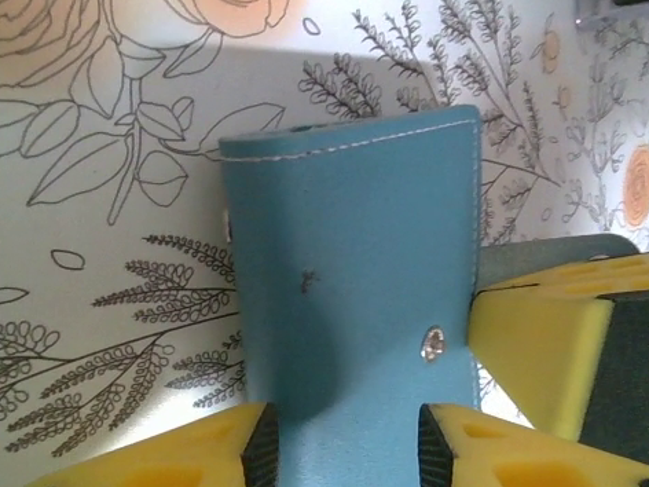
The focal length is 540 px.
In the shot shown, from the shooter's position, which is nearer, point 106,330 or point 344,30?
point 106,330

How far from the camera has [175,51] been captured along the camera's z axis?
0.093m

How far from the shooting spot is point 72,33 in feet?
0.271

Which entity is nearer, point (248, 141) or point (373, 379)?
point (248, 141)

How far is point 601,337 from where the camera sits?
105 mm

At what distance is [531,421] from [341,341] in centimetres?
5.0

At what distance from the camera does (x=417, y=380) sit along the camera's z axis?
119 millimetres

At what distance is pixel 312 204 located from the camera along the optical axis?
9.0 cm

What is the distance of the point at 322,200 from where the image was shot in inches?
3.60

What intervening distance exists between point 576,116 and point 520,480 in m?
0.161

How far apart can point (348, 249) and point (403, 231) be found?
0.016 m

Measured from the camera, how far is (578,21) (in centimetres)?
18.2

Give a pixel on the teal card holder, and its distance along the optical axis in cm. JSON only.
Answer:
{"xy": [348, 244], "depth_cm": 9.8}

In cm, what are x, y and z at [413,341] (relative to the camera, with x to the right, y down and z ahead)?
(1.9, 2.1, 11.7)

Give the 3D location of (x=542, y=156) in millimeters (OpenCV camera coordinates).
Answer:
(75, -30, 181)

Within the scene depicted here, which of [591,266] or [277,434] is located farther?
[591,266]

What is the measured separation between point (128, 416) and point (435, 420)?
0.182ft

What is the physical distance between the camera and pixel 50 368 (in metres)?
0.089
